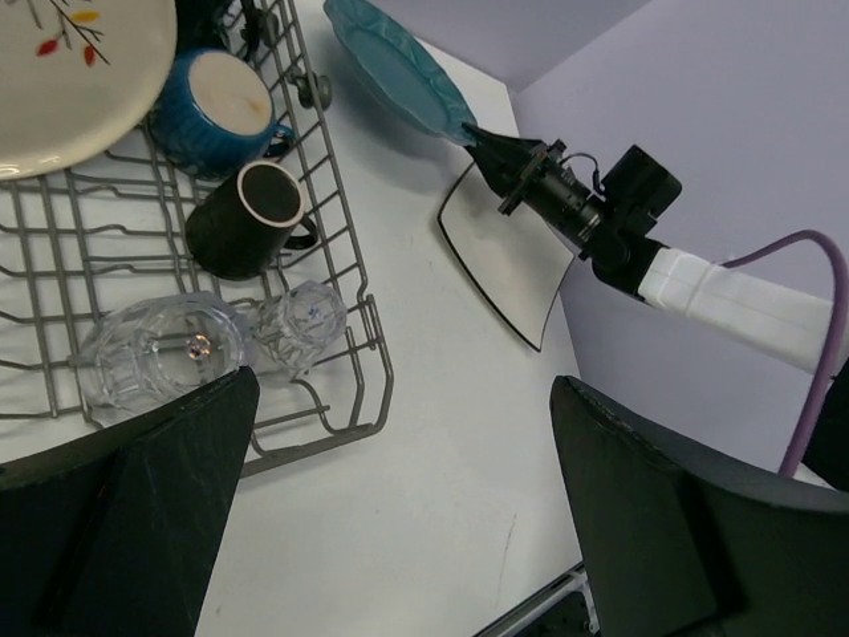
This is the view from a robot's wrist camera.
end effector lateral offset to the plate at (84, 63): left: 185 mm
side shift to align with the dark mug at (243, 224): left: 116 mm
gripper advance needed to reach the plate at (84, 63): 208 mm
